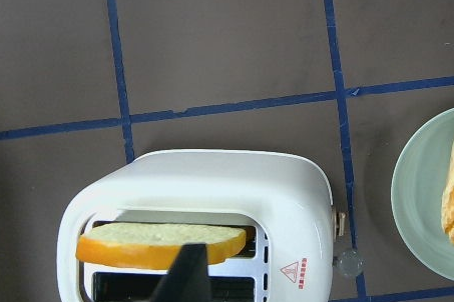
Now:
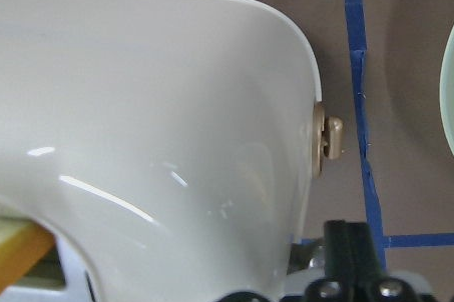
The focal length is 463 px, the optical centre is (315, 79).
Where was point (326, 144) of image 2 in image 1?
[337, 227]
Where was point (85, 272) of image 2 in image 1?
[266, 247]
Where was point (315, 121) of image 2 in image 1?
[332, 213]
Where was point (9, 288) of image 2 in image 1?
[237, 260]
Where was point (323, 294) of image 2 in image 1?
on the gripper
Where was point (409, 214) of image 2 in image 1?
[380, 280]
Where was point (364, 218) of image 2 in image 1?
[354, 284]
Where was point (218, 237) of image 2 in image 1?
[316, 236]
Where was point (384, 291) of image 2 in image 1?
on the gripper
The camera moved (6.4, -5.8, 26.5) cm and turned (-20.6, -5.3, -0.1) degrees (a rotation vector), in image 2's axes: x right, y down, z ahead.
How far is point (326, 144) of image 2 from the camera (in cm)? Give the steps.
Same point in image 1: (337, 227)
Lens distortion: small
Without the rotation = (337, 227) rotated by (20.6, 5.3, 0.1) degrees = (379, 56)
Parallax in y = 56 - 144 = -88 px
Pixels from centre = 56 - 79 = -23 px
Depth = (focal length · move down - pixels from centre · move ahead) / parallax = (463 · (-5.8) - (-23) · 26.5) / (-88) = (-2685.4 - (-609.5)) / (-88) = -2075.9 / (-88) = 23.6 cm
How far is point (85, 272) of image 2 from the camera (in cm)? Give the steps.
Same point in image 1: (266, 247)
Lens distortion: small
Without the rotation = (266, 247) rotated by (20.6, 5.3, 0.1) degrees = (311, 73)
Parallax in x = 311 - 85 = 226 px
Pixels from centre = 311 - 315 = -4 px
Depth = (focal length · move right - pixels from centre · move ahead) / parallax = (463 · 6.4 - (-4) · 26.5) / 226 = (2963.2 - (-106)) / 226 = 3069.2 / 226 = 13.6 cm
